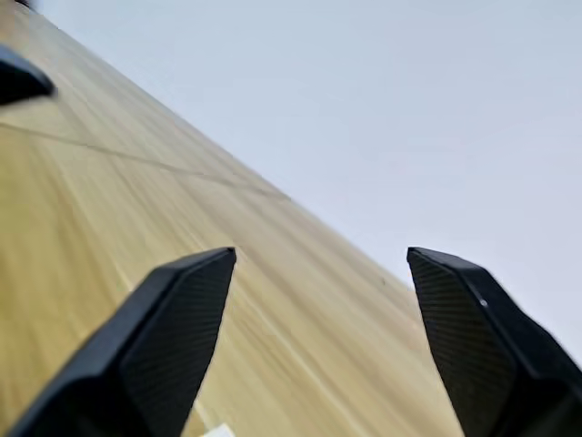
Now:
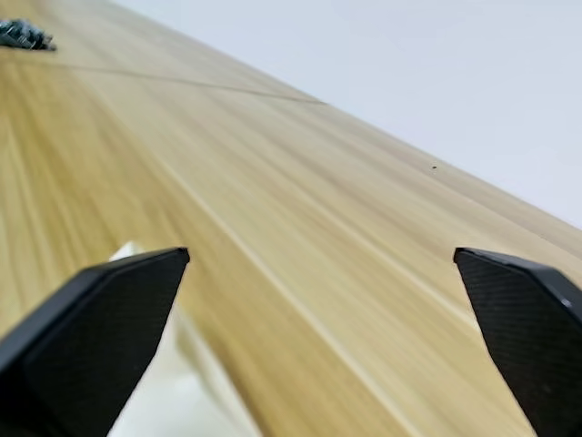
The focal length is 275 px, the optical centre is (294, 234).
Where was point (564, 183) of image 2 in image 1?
hidden
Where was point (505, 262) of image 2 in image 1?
on the gripper
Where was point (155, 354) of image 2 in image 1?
on the gripper
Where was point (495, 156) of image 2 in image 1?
hidden
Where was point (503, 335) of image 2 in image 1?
on the gripper
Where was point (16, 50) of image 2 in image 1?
out of view
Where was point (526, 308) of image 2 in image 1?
on the gripper
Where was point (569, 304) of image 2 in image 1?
on the gripper
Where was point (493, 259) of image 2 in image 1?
on the gripper
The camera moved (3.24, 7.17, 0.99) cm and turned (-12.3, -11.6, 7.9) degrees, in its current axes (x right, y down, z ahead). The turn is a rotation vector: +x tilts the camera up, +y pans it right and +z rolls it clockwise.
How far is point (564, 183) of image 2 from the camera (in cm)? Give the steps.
Match in image 1: hidden, so can't triangulate
Depth ≈ 47.1 cm
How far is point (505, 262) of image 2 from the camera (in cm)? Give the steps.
Match in image 1: it moves with the camera, so can't triangulate
Depth ≈ 7.1 cm
